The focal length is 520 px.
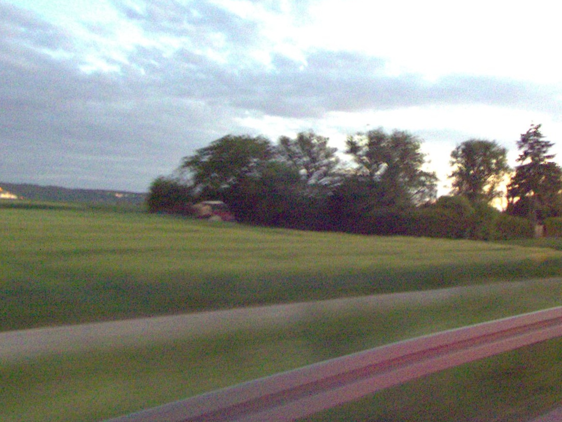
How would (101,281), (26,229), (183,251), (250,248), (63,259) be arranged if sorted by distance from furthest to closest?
(26,229) > (250,248) > (183,251) > (63,259) > (101,281)

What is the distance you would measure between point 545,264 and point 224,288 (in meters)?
18.3

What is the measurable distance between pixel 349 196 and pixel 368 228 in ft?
11.8

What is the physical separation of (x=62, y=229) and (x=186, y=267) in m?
14.7

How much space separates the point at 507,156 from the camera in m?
77.8

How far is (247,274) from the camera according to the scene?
1464 centimetres

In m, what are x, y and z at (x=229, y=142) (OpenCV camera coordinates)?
(-5.50, -7.20, 57.08)

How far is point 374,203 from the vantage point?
50366mm

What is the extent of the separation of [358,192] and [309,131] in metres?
10.1

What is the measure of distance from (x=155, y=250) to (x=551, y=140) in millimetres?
66862

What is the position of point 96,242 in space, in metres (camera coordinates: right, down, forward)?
(-7.19, 1.20, 20.77)

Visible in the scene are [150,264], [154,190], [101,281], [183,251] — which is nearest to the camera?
[101,281]

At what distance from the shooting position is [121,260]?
1586 cm

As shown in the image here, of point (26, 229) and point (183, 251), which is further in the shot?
point (26, 229)

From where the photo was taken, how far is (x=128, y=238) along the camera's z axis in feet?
77.6

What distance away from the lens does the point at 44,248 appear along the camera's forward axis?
17.7m

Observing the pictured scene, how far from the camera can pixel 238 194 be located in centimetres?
5449

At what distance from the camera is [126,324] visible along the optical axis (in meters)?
10.9

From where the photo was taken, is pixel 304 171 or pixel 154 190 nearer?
pixel 304 171

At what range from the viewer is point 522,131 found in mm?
70336

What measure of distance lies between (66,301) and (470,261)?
1619 centimetres

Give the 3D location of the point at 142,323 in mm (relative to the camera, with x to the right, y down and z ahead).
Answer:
(-2917, 2308, 11127)

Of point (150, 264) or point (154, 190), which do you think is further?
point (154, 190)
